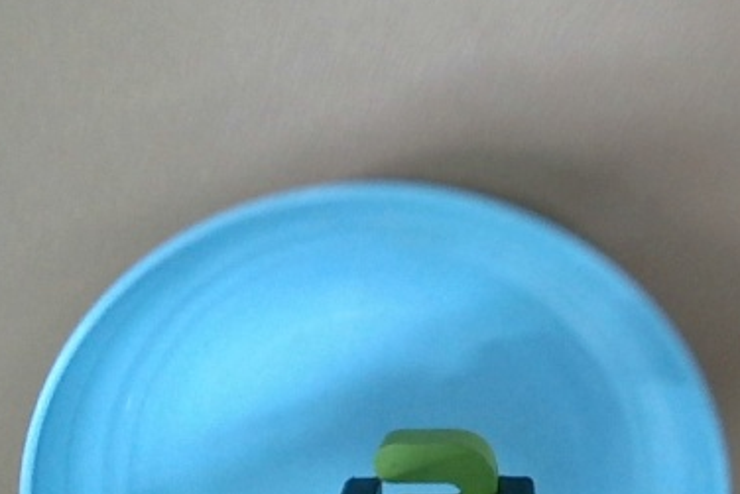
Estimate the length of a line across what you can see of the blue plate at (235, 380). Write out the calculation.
Physical size ≈ 18.1 cm
Opposite edges: (35, 411), (704, 383)
Size in pixels = √((704 − 35)² + (411 − 383)²) = 670 px
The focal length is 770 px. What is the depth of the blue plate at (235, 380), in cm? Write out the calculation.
Distance = focal length × physical size ÷ size in pixels = 770 × 18.1 ÷ 670 = 20.8 cm
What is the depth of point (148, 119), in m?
0.212
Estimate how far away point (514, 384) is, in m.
0.224
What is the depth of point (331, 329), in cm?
21.9
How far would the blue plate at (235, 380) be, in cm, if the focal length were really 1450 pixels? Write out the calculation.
Distance = focal length × physical size ÷ size in pixels = 1450 × 18.1 ÷ 670 = 39.2 cm
